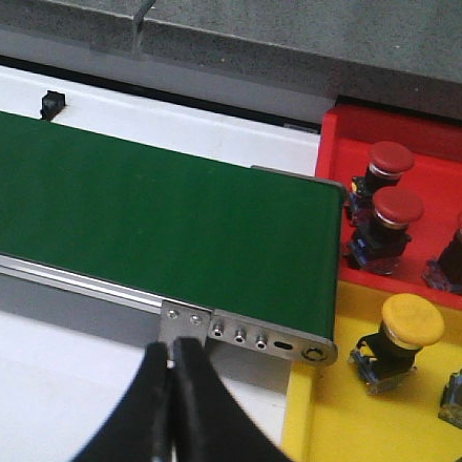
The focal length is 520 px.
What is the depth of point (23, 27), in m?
0.592
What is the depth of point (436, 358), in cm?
39.3
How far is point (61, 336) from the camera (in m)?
0.391
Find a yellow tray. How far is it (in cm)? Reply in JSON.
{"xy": [377, 448], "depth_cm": 34.4}
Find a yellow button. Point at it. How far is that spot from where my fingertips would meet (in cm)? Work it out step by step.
Where the fingertips would meet: pixel (183, 381), depth ~ 11.7 cm
Yellow button: pixel (412, 317), depth ~ 32.4 cm
Ahead = object depth - fingertip depth = 32.4 - 11.7 = 20.7 cm
Right of the fingertips ~ 14.8 cm
Down from the fingertips ~ 1.6 cm
Straight-line distance = sqrt(ahead**2 + right**2 + down**2) = sqrt(20.7**2 + 14.8**2 + 1.6**2) = 25.5 cm
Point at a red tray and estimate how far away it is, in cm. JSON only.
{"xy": [461, 170], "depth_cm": 55.1}
